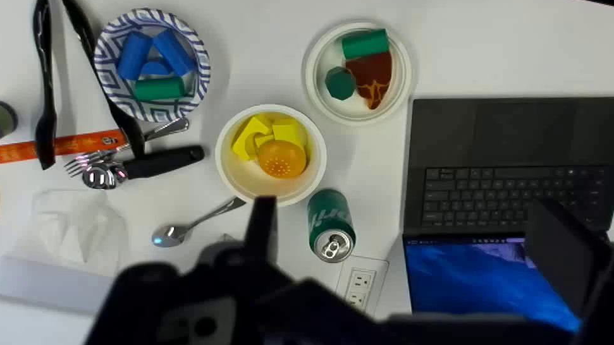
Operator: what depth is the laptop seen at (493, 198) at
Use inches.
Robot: Approximately 28.8 inches
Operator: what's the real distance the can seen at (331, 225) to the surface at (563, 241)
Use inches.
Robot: Approximately 19.2 inches
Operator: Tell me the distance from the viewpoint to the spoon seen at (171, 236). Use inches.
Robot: Approximately 28.9 inches
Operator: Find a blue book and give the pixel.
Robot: Not in view
